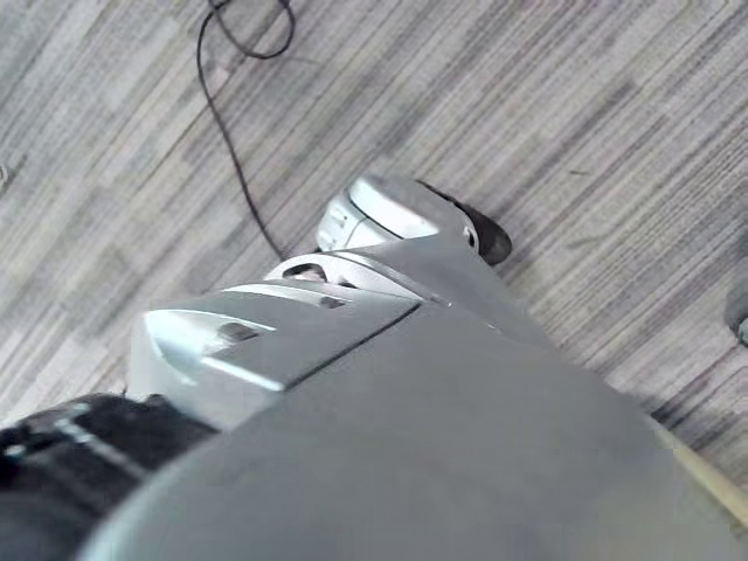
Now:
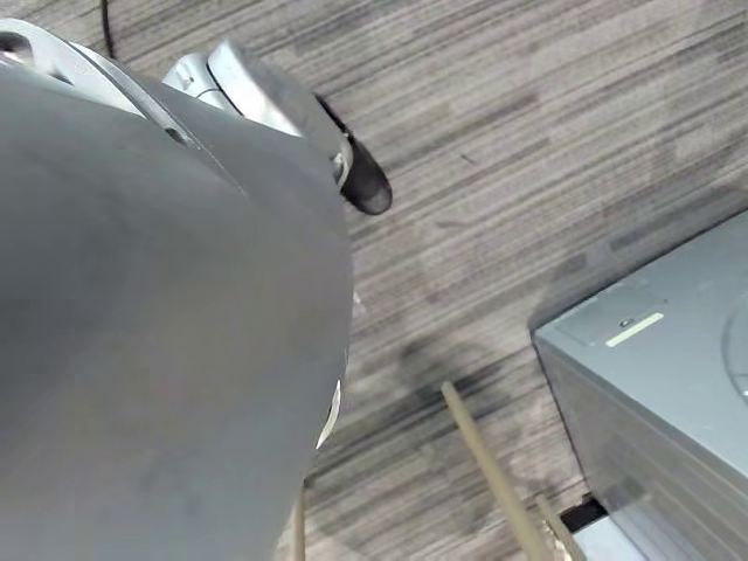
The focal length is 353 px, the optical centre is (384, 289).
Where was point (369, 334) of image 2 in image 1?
hidden
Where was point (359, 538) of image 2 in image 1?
out of view
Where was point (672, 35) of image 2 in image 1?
out of view
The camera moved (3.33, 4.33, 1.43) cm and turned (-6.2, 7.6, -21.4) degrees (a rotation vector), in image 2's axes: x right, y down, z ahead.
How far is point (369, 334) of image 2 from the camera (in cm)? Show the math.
Same point in image 1: hidden, so can't triangulate
Depth by eye ≈ 68.1 cm
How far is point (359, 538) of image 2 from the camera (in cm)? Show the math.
Same point in image 1: out of view, so can't triangulate
Depth by eye ≈ 82.6 cm
